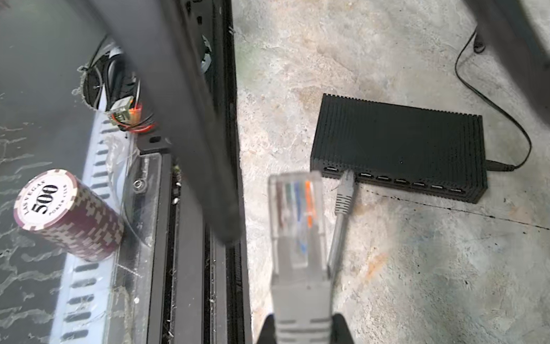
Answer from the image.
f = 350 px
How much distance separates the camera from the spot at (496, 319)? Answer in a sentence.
I'd estimate 9.9 inches.
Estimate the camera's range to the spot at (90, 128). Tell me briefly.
14.2 inches from the camera.
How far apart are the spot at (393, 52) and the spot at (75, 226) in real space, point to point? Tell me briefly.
roughly 12.6 inches
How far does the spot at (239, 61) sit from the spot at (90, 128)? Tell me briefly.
About 6.3 inches.
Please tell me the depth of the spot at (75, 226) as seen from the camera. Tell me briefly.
Depth: 10.1 inches.
